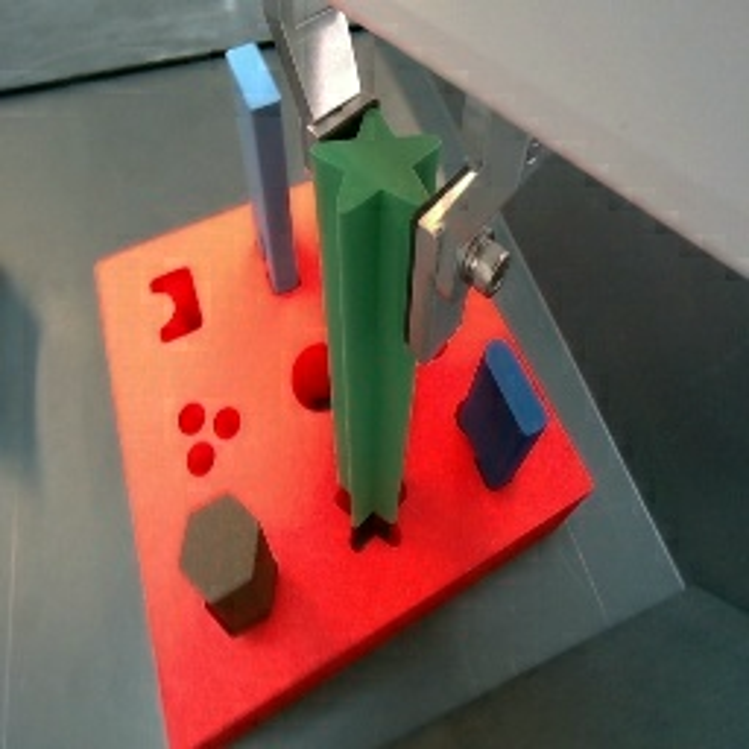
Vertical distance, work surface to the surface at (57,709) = 0.00 meters.
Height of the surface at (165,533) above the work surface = 0.05 meters.
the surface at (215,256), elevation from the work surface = 0.05 meters.
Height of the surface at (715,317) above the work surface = 0.09 meters.
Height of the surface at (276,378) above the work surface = 0.05 meters.
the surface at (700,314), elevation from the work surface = 0.09 meters.
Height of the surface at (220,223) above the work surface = 0.05 meters.
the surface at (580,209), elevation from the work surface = 0.06 meters.
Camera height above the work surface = 0.28 meters.
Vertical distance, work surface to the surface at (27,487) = 0.00 meters.
